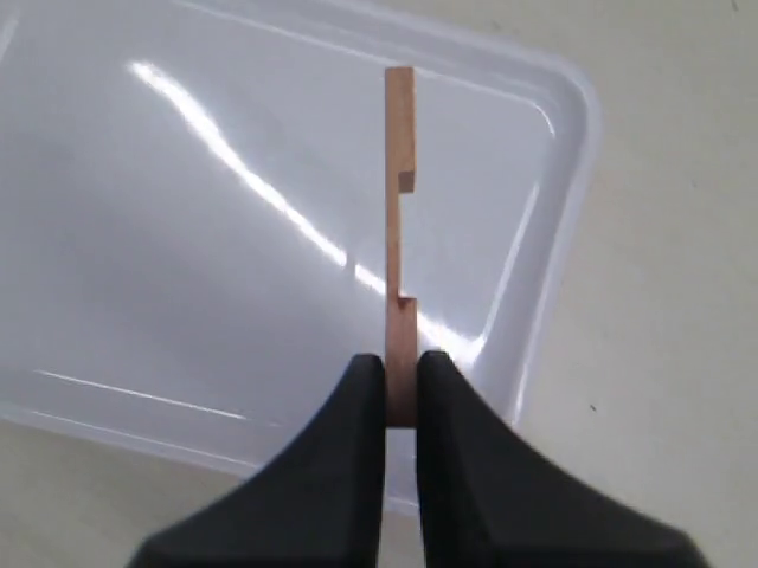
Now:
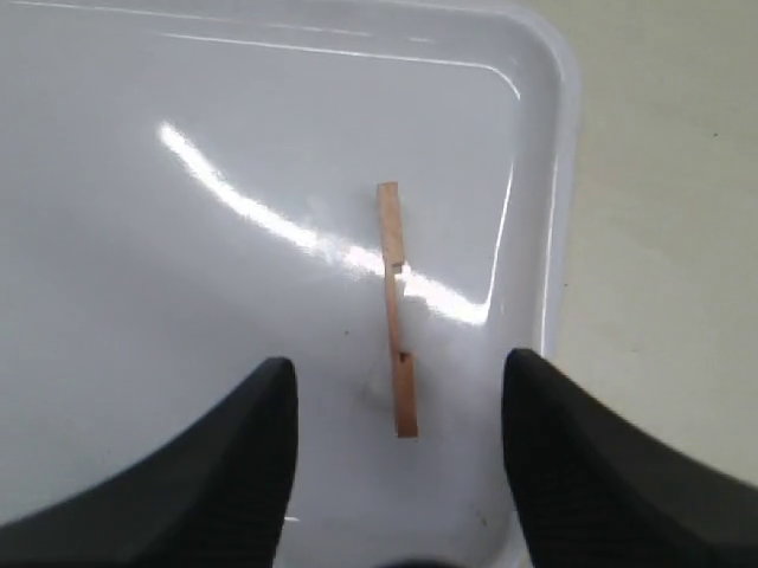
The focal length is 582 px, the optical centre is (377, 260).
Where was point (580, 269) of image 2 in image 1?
[579, 281]
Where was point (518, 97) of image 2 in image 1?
[552, 134]
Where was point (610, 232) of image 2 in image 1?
[607, 255]
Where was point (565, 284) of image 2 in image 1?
[565, 292]
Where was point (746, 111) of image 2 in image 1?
[726, 175]
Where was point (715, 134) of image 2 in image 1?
[699, 190]
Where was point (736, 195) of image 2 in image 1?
[707, 241]
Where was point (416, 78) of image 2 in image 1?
[473, 105]
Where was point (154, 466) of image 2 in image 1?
on the gripper
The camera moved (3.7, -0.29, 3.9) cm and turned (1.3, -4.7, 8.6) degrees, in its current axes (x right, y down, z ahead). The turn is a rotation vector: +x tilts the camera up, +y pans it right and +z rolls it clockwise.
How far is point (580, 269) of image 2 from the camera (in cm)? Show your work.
Match in image 1: (579, 281)
Lens distortion: small
With the camera's turn undone = (579, 281) rotated by (-1.3, 4.7, -8.6) degrees = (636, 260)
Parallax in x = 636 − 580 = 56 px
Pixels from centre = 636 − 377 = 259 px
Depth = (focal length × move right − pixels from centre × move ahead) ÷ parallax = (582 × 3.7 − 259 × 3.9) ÷ 56 = (2153.4 − 1010.1) ÷ 56 = 1143.3 ÷ 56 = 20.4 cm
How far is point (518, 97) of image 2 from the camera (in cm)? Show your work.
Match in image 1: (552, 134)
Lens distortion: small
With the camera's turn undone = (552, 134) rotated by (-1.3, 4.7, -8.6) degrees = (584, 116)
Parallax in x = 584 − 518 = 66 px
Pixels from centre = 584 − 377 = 207 px
Depth = (focal length × move right − pixels from centre × move ahead) ÷ parallax = (582 × 3.7 − 207 × 3.9) ÷ 66 = (2153.4 − 807.3) ÷ 66 = 1346.1 ÷ 66 = 20.4 cm
